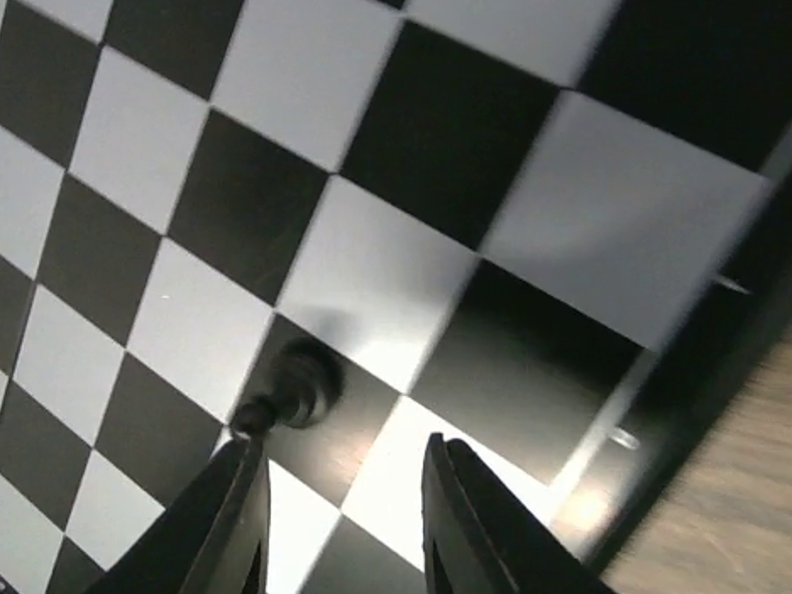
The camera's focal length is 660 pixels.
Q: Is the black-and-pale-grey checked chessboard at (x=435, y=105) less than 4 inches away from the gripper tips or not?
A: Yes
